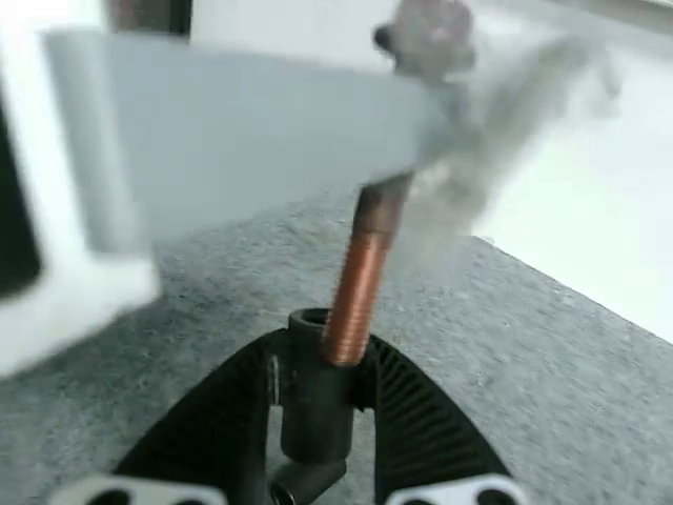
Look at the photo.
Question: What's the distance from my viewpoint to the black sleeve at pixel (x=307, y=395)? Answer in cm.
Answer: It's roughly 11.6 centimeters from the lens.

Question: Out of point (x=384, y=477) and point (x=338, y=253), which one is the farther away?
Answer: Point (x=338, y=253), I'd say.

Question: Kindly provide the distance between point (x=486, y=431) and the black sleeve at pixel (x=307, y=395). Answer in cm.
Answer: 19.1 centimeters

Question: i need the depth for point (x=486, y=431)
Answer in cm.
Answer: Maybe 27.1 centimeters.

